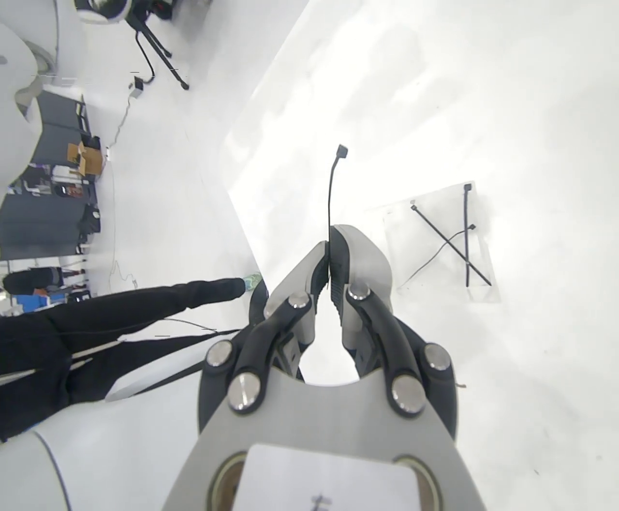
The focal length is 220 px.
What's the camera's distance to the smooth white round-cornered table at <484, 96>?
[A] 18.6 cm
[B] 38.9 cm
A
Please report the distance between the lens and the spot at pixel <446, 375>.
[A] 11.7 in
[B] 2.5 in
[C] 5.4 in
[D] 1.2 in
B
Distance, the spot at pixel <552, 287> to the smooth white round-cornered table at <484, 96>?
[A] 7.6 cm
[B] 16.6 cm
B
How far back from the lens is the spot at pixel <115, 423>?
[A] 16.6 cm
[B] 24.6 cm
B
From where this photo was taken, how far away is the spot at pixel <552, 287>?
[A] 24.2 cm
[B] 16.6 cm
B
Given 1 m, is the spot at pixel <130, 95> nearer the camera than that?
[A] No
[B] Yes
A
